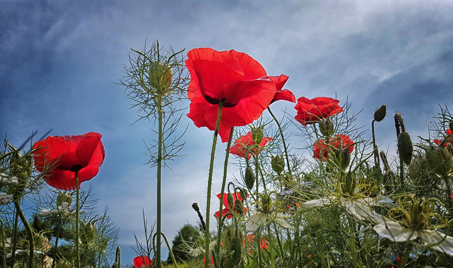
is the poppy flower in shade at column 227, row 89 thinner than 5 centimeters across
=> no
